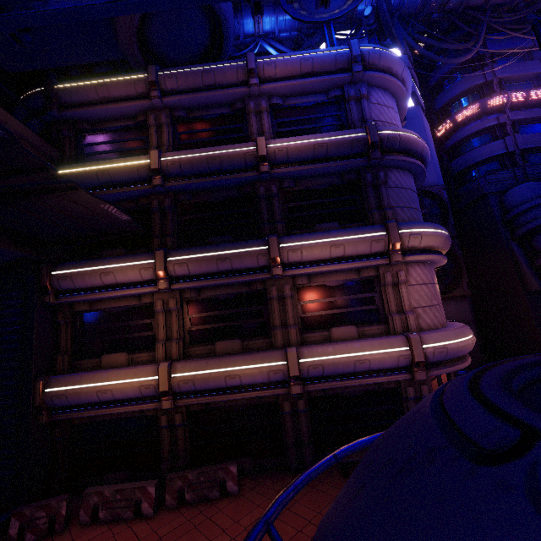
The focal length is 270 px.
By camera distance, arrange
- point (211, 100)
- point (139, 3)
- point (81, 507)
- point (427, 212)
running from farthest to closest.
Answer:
point (427, 212) → point (211, 100) → point (81, 507) → point (139, 3)

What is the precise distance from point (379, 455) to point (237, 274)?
387 inches

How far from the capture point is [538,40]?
1.94 metres

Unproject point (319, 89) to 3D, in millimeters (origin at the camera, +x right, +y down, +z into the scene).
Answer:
(2498, -9159, 13664)

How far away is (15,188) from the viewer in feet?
24.0

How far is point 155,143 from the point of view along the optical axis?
43.9 feet

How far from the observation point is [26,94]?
13352 millimetres

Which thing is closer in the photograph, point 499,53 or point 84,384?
point 84,384

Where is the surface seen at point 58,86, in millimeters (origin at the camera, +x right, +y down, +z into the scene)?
(-10293, -8937, 13148)

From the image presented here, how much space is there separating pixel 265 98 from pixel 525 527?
624 inches

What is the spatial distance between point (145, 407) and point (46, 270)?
704 centimetres

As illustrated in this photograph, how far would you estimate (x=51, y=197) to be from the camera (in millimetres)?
7957

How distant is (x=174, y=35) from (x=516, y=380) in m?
18.6

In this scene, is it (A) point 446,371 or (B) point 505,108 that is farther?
(B) point 505,108

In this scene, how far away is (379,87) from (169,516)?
20.3m

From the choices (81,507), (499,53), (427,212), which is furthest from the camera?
(499,53)

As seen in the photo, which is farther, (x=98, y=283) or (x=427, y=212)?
(x=427, y=212)

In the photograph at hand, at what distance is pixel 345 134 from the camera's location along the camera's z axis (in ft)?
40.1

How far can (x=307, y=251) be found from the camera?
1133 centimetres

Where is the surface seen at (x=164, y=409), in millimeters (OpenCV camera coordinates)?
(-4093, 5366, 10438)

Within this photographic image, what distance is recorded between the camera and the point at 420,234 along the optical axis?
11414 millimetres

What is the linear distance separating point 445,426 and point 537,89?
126 feet

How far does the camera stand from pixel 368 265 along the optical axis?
11.7 m
